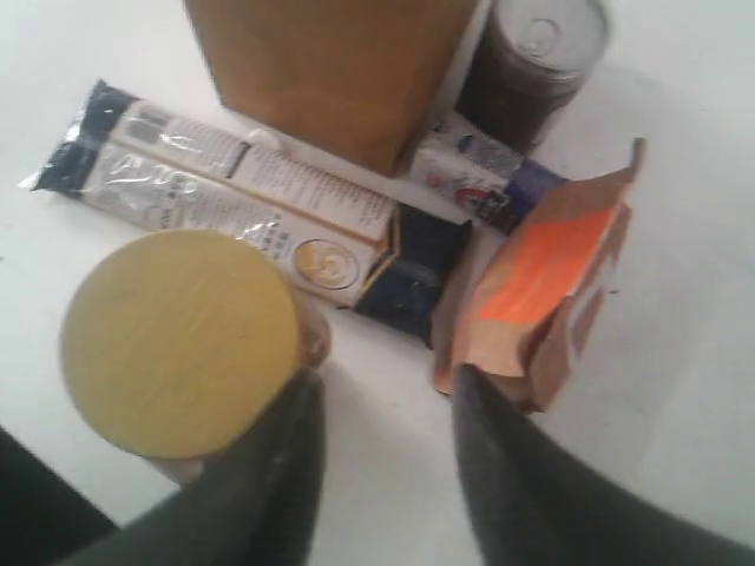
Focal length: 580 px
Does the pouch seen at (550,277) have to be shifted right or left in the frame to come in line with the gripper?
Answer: left
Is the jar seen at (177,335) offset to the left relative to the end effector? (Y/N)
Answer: Y
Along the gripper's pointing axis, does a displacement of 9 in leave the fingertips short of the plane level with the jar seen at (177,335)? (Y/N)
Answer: N
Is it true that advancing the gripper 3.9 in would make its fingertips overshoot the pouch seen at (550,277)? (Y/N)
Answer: N
